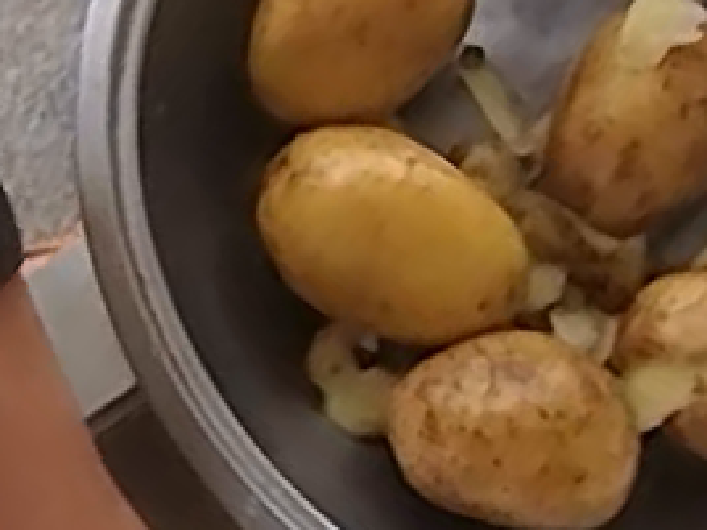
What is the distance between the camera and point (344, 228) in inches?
15.33

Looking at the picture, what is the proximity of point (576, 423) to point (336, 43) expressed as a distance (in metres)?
0.11

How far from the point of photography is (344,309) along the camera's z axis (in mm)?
395

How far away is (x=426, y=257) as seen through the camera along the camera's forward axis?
38.8 cm

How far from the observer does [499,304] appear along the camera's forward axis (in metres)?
0.40

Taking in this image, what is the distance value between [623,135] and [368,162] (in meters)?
0.07

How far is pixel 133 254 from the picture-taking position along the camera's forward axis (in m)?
0.36

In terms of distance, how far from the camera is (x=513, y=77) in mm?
443

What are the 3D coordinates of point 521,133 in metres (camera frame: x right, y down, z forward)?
(0.049, -0.039, 0.442)

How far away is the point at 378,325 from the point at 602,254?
69mm

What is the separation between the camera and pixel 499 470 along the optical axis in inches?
14.55

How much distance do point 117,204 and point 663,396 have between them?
0.14m

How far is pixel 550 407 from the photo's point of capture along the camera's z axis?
37.2cm

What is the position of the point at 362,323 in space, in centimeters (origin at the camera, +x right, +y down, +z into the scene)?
(0.2, 1.5, 39.5)

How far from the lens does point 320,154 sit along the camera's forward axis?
1.285 ft

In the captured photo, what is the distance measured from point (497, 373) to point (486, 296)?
2.5cm

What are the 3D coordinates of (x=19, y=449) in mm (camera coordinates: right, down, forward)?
(-69, 38, 314)
